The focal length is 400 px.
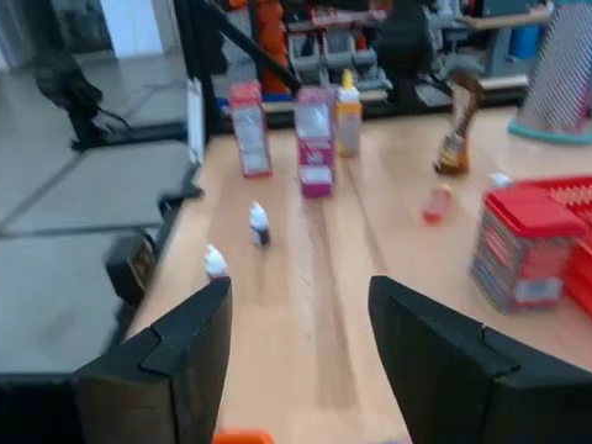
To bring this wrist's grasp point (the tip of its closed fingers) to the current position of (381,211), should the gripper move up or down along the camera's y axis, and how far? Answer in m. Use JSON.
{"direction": "up", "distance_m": 0.032}

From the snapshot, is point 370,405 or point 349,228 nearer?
point 370,405

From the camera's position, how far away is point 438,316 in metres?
0.081

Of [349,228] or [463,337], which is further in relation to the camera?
[349,228]

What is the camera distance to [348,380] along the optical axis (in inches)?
11.42

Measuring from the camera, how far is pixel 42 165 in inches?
119.42

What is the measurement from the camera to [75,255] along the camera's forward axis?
1.942 m

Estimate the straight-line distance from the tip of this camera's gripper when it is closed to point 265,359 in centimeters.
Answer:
22.0

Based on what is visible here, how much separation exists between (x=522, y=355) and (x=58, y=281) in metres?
2.063

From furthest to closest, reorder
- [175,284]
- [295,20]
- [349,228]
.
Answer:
[295,20]
[349,228]
[175,284]

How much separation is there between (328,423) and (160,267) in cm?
24.5

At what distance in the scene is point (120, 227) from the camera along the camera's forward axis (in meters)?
2.145

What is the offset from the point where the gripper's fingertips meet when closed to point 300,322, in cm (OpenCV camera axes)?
(0.2, 6.6, 23.1)

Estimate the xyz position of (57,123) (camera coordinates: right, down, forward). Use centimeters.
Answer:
(-252.1, -103.6, 398.2)

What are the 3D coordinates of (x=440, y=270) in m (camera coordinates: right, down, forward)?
(0.134, 0.046, 0.385)

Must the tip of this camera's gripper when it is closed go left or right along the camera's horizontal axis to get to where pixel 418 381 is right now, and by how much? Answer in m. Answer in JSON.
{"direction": "right", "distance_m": 0.024}

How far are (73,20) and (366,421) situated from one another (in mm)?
6241

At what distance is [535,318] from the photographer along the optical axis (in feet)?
1.077

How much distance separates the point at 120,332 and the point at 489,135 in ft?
1.958

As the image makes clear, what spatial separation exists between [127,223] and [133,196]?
34.9 cm

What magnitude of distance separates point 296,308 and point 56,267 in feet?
6.337

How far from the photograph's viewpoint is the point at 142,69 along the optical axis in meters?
5.115

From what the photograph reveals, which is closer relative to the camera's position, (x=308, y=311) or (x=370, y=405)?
(x=370, y=405)

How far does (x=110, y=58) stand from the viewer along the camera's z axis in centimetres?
544.8

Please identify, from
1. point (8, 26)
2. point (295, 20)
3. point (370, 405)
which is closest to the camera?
point (370, 405)

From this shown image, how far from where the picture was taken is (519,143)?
61.1 cm

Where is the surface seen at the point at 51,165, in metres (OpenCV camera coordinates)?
(-1.965, -0.451, 3.021)
